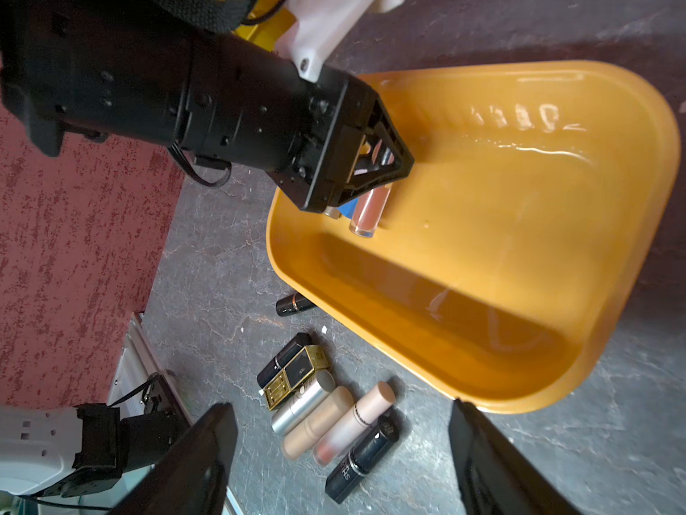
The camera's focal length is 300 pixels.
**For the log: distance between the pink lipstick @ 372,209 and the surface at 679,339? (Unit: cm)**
19.5 cm.

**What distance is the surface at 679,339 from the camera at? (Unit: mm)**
155 mm.

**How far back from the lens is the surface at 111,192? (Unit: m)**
0.573 m.

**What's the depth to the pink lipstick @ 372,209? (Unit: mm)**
261 mm.

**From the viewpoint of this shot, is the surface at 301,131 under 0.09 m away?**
Nope.

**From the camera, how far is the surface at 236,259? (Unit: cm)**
42.8 cm.

